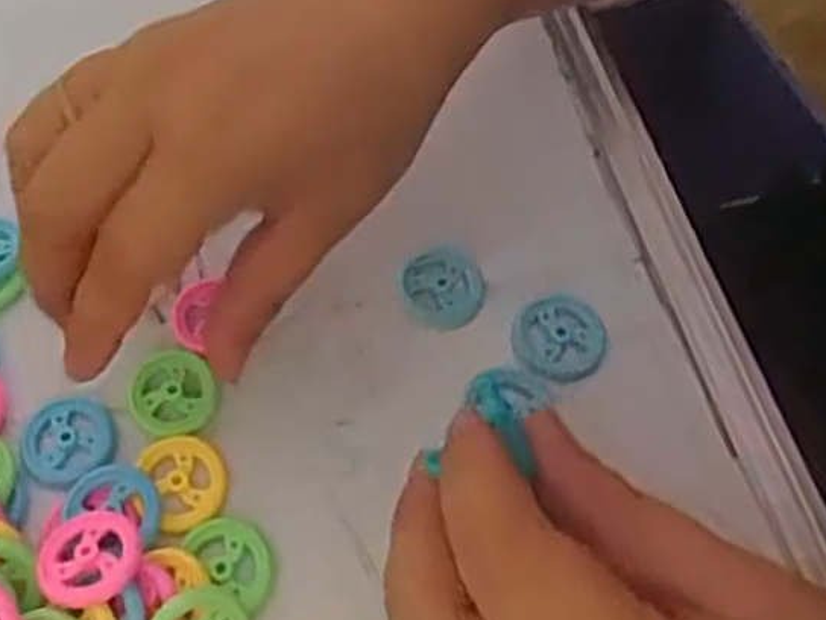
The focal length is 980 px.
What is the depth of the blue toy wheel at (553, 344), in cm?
32.6
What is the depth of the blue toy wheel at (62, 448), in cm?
31.4
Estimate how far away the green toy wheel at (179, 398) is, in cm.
31.9
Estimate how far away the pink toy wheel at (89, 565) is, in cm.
27.8
